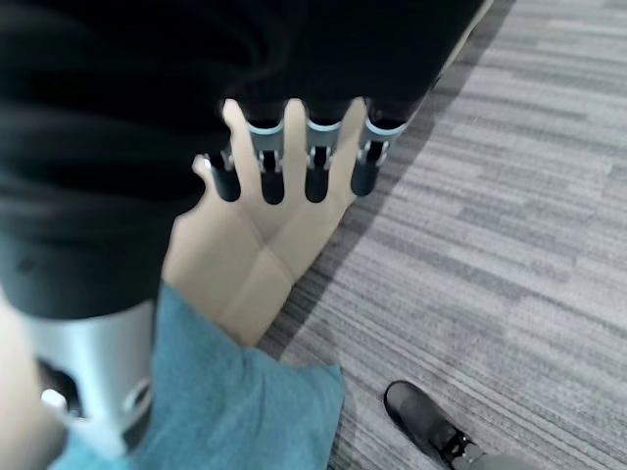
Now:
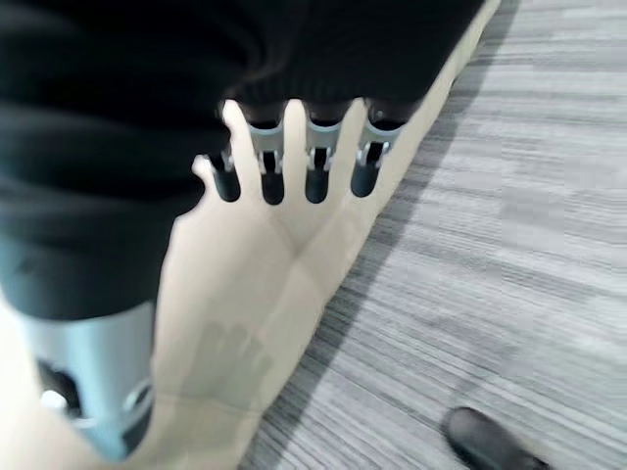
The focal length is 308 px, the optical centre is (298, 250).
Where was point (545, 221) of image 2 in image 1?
[496, 225]
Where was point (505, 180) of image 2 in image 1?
[468, 183]
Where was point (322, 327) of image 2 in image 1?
[290, 303]
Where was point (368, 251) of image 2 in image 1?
[339, 238]
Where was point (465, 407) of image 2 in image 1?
[403, 381]
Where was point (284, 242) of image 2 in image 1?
[256, 229]
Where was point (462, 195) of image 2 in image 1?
[429, 193]
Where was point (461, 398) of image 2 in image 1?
[402, 373]
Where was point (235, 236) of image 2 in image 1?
[210, 224]
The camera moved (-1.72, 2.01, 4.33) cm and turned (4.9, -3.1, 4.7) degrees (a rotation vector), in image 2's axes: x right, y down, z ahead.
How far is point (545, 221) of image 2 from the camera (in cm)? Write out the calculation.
Same point in image 1: (496, 225)
Lens distortion: small
Without the rotation = (496, 225) rotated by (-4.9, 3.1, -4.7) degrees = (517, 234)
Shift in x = 517 − 545 = -28 px
Pixels from centre = 517 − 298 = 219 px
Depth = (focal length × move right − pixels from centre × move ahead) / shift = (308 × (-1.72) − 219 × 4.33) / (-28) = (-529.76 − 948.27) / (-28) = -1478.03 / (-28) = 52.8 cm
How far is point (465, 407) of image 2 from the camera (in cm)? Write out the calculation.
Same point in image 1: (403, 381)
Lens distortion: small
Without the rotation = (403, 381) rotated by (-4.9, 3.1, -4.7) degrees = (439, 406)
Shift in x = 439 − 465 = -26 px
Pixels from centre = 439 − 298 = 141 px
Depth = (focal length × move right − pixels from centre × move ahead) / shift = (308 × (-1.72) − 141 × 4.33) / (-26) = (-529.76 − 610.53) / (-26) = -1140.29 / (-26) = 43.9 cm
